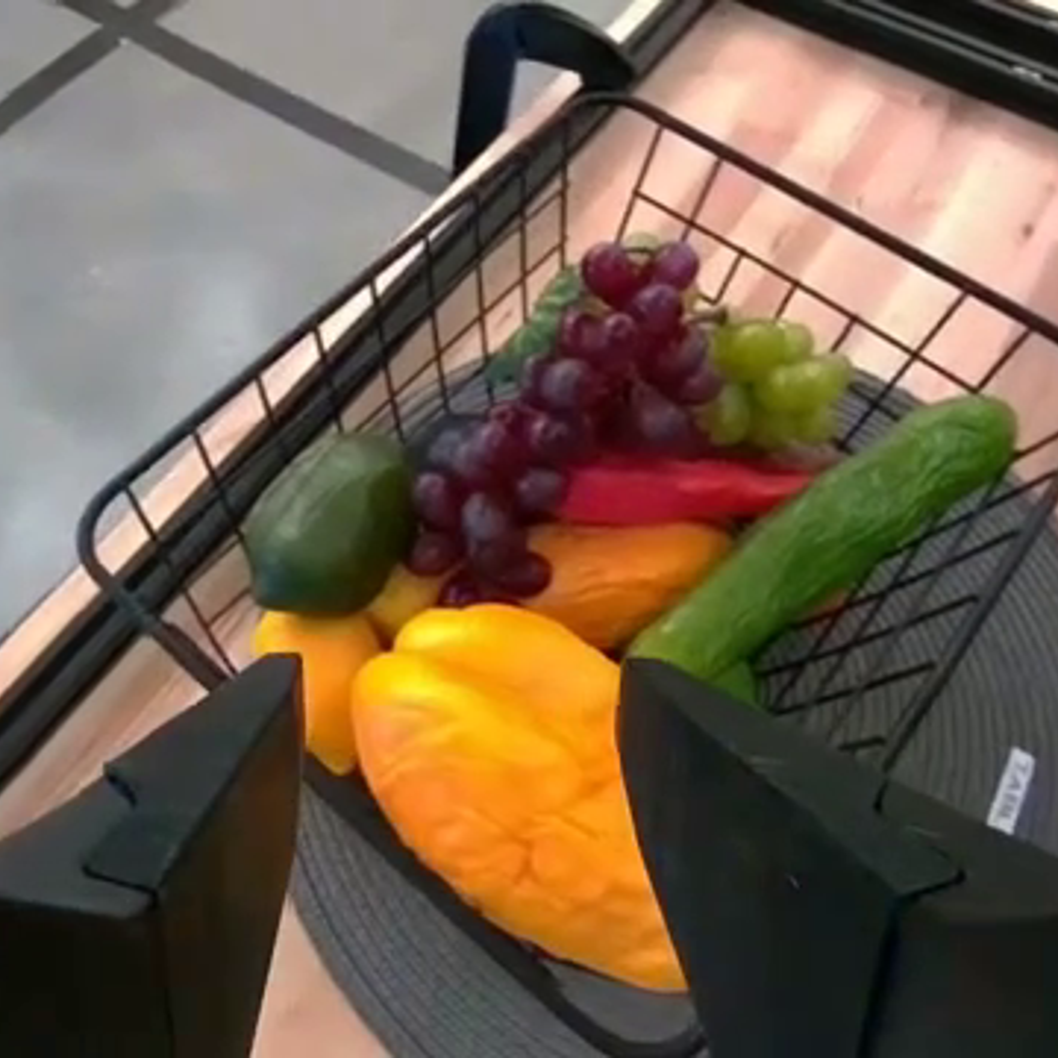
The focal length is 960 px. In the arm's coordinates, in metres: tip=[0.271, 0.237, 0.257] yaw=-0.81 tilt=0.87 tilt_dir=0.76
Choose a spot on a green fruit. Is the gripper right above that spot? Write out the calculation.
Green fruit: pixel (330, 527)
Spot straight below the gripper: (430, 965)
Gap right in the image ≈ -0.033 m
Gap up in the image ≈ 0.132 m
Image right, in the arm's axes = (cos(yaw), sin(yaw)) = (cos(-0.81), sin(-0.81)) = (0.689, -0.724)
Image up, in the arm's axes = (-sin(yaw), cos(yaw)) = (0.724, 0.689)
Move = gap right · image right + gap up · image up = -0.033 · (0.689, -0.724) + 0.132 · (0.724, 0.689) = (0.073, 0.115) m
Target = tip + move = (0.271, 0.237) + (0.073, 0.115) = (0.344, 0.352) m
Distance to move = √(0.073² + 0.115²) = 0.136 m
Lined up (within 0.02 m)? 0.136 ≥ 0.02, so no
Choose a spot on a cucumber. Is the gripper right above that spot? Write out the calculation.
Cucumber: pixel (877, 498)
Spot straight below the gripper: (430, 965)
Gap right in the image ≈ 0.152 m
Gap up in the image ≈ 0.132 m
Image right, in the arm's axes = (cos(yaw), sin(yaw)) = (cos(-0.81), sin(-0.81)) = (0.689, -0.724)
Image up, in the arm's axes = (-sin(yaw), cos(yaw)) = (0.724, 0.689)
Move = gap right · image right + gap up · image up = 0.152 · (0.689, -0.724) + 0.132 · (0.724, 0.689) = (0.200, -0.019) m
Target = tip + move = (0.271, 0.237) + (0.200, -0.019) = (0.471, 0.218) m
Distance to move = √(0.200² + (-0.019)²) = 0.201 m
Lined up (within 0.02 m)? 0.201 ≥ 0.02, so no
